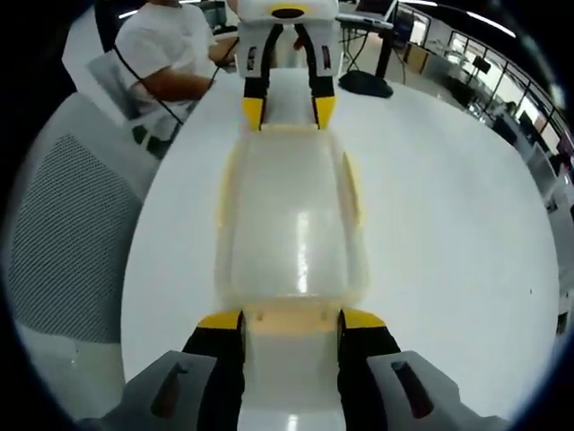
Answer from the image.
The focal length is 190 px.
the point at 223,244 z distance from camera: 14.7cm
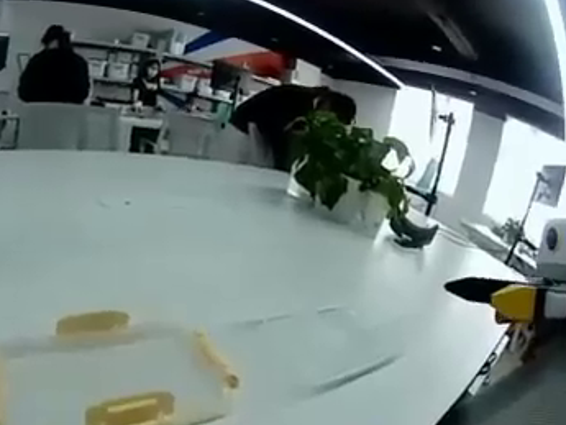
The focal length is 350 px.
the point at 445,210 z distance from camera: 546.9cm
